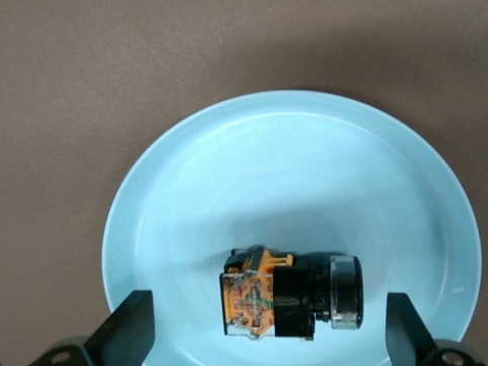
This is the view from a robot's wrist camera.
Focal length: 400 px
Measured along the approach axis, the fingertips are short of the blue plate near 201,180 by 3.8 cm.
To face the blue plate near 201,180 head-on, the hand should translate 3.7 cm to the left and 5.1 cm up.
